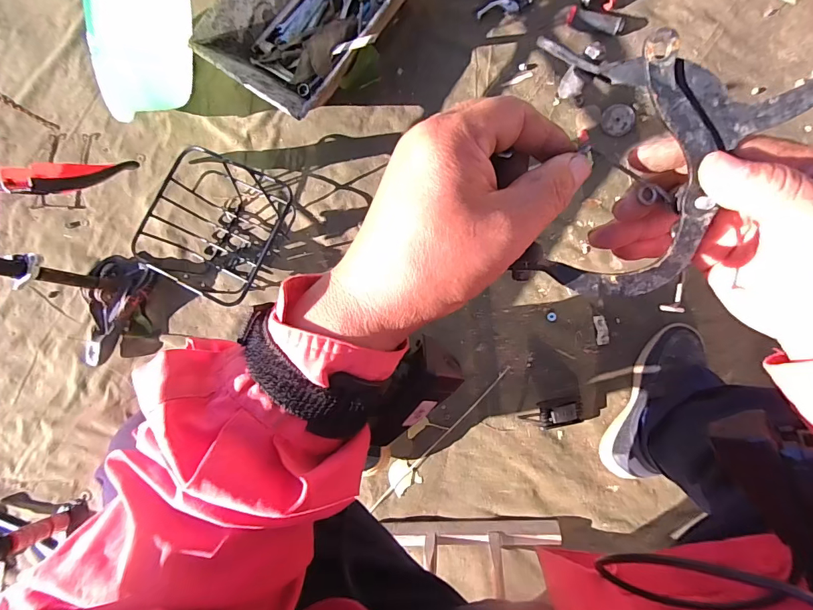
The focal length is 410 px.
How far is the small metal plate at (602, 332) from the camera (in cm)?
74.6
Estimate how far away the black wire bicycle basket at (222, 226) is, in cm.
82.6
